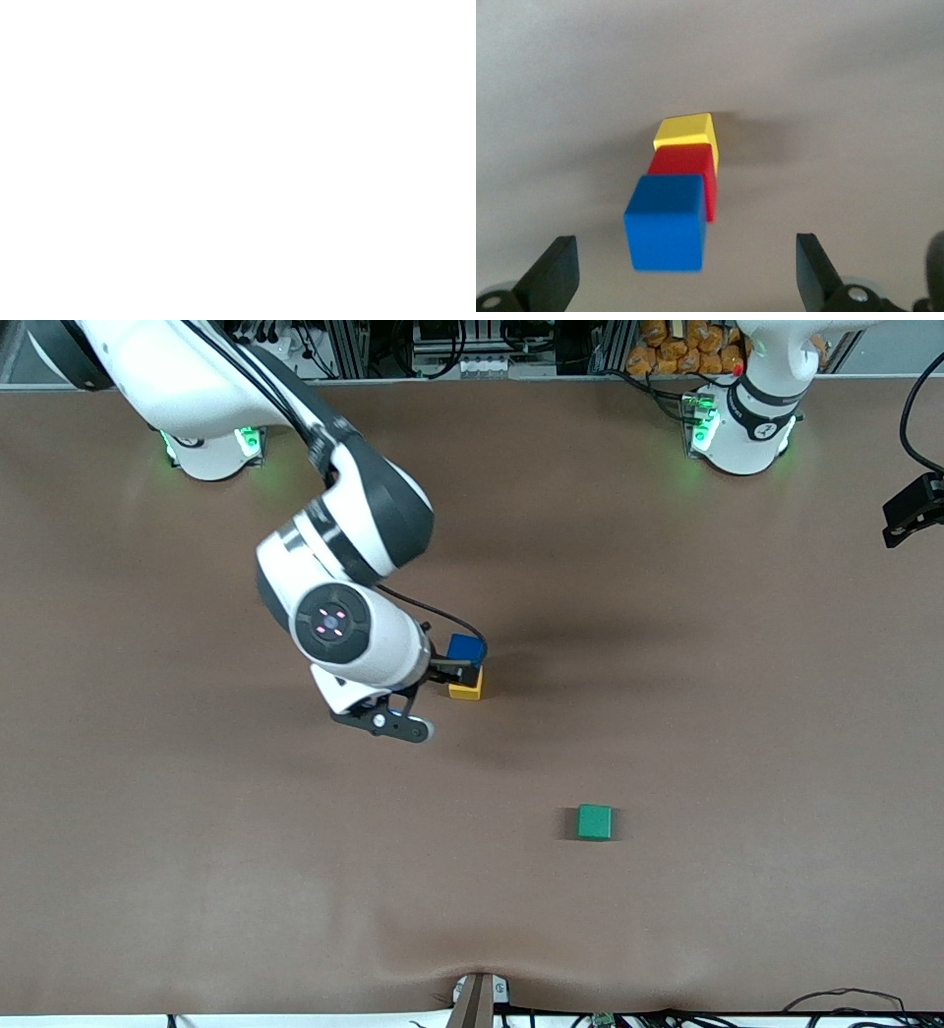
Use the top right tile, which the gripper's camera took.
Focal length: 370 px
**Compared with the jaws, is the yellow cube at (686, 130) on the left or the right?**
Left

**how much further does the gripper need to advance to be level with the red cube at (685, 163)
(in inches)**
5.4 inches

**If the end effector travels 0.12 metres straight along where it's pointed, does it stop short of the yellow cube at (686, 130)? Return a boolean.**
True

